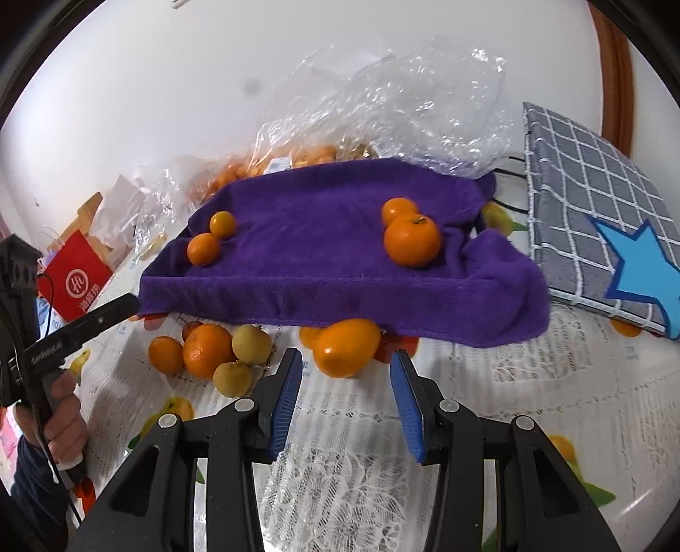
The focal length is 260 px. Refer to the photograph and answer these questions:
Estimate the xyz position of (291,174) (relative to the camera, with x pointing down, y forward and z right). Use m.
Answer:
(-0.154, 0.322, -0.073)

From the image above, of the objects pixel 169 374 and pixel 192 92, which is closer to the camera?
pixel 169 374

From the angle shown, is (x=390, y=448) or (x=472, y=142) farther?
(x=472, y=142)

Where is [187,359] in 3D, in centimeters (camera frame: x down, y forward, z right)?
(5.0, 15.6, -11.2)

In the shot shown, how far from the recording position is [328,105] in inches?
13.87

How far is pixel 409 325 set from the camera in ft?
0.517

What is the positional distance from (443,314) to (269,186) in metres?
0.295

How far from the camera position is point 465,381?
13.4cm

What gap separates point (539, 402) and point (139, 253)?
1.721 feet

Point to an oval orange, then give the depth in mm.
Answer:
(347,347), 141 mm

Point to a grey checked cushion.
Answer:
[595,212]

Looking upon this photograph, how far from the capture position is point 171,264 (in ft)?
0.832

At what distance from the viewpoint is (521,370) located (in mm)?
127

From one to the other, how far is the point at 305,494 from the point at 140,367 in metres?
0.197

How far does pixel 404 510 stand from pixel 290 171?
14.48 inches

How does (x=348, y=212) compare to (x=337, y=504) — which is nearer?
(x=337, y=504)

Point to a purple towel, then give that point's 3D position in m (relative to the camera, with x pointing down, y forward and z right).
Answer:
(322, 237), at (-0.050, 0.249, -0.022)

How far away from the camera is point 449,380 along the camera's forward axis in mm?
137

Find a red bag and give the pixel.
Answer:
(74,280)

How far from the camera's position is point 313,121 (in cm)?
36.9

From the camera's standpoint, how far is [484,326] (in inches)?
5.40
